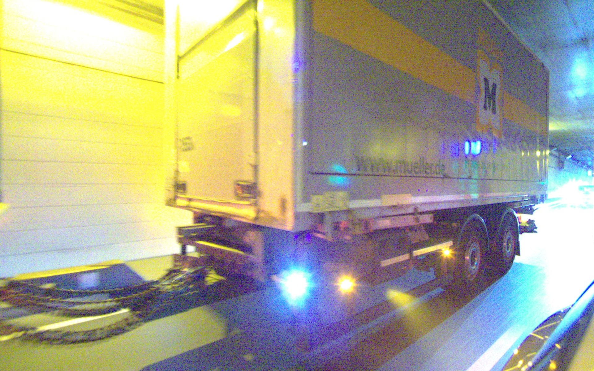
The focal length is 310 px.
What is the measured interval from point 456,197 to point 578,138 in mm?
27542

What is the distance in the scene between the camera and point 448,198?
3.35 metres

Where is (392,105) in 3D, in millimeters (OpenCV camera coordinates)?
(877, -653, 2718)

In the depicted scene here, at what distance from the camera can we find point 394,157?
2724 mm

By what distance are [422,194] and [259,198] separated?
1.66 meters

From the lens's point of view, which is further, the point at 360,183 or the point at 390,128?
the point at 390,128

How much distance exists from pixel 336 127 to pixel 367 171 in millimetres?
553

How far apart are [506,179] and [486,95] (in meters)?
1.32

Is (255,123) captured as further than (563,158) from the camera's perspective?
No

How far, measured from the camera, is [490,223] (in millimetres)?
4935

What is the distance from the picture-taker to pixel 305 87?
1940 millimetres

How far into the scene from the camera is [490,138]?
4287mm

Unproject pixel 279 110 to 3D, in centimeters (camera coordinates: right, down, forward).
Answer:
(-9, -46, 204)

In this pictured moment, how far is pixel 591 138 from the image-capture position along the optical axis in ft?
76.2

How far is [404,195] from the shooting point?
2.87 m

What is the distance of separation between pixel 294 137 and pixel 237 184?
78 centimetres

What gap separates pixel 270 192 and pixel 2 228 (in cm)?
410

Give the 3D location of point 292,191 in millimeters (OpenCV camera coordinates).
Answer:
(0, 60, 1955)

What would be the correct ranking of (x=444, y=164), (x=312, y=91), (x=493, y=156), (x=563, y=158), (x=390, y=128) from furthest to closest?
(x=563, y=158) → (x=493, y=156) → (x=444, y=164) → (x=390, y=128) → (x=312, y=91)

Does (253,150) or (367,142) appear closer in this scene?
(253,150)

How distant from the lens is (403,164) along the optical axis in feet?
8.81

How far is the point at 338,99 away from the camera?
2.06m

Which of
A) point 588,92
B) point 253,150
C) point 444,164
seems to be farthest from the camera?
point 588,92
